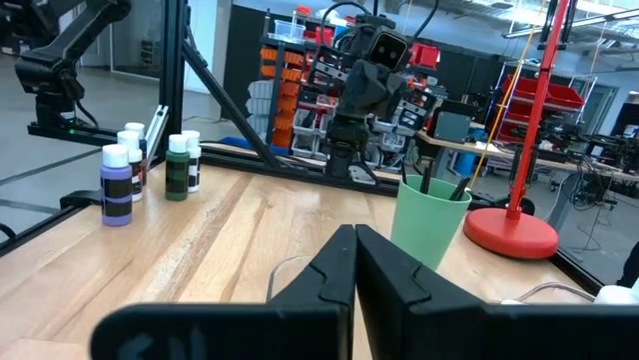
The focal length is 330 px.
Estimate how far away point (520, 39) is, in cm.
426.7
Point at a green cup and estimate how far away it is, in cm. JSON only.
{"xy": [429, 215], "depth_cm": 36.3}
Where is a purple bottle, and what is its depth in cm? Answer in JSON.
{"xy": [116, 171], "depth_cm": 38.0}
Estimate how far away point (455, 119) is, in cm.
210.9
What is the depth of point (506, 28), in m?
4.29
